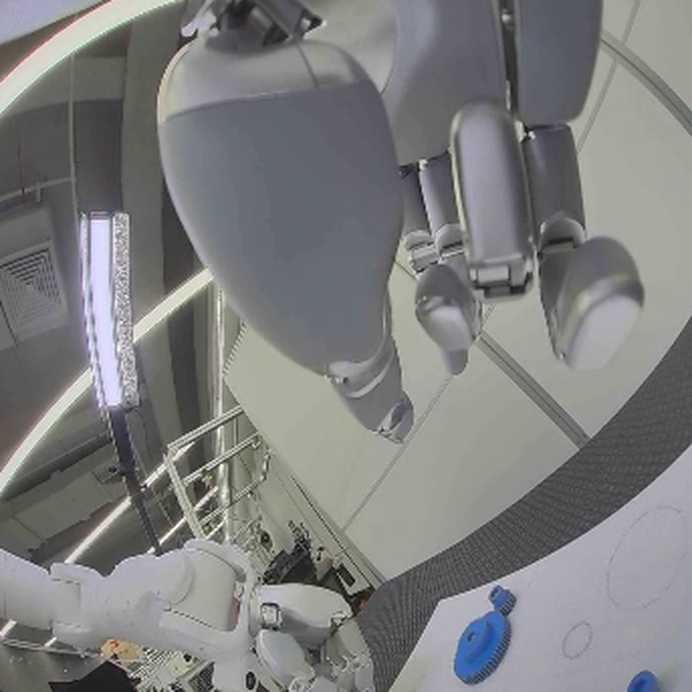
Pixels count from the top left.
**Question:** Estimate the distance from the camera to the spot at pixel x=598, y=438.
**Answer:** Along the camera's viewing axis, the spot at pixel x=598, y=438 is 23.4 cm out.

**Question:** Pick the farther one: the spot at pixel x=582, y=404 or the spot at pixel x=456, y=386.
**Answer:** Depth comparison of the spot at pixel x=582, y=404 and the spot at pixel x=456, y=386: the farther is the spot at pixel x=456, y=386.

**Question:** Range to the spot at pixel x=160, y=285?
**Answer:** Measured from the camera, the spot at pixel x=160, y=285 is 212.1 cm away.

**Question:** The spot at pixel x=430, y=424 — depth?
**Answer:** The range from the camera to the spot at pixel x=430, y=424 is 106.1 cm.

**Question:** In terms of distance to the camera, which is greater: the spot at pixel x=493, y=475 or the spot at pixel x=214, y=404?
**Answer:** As for the spot at pixel x=493, y=475 and the spot at pixel x=214, y=404, the farther away is the spot at pixel x=214, y=404.

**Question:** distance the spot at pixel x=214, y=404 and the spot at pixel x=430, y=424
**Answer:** The direct distance between the spot at pixel x=214, y=404 and the spot at pixel x=430, y=424 works out to 238.1 cm.

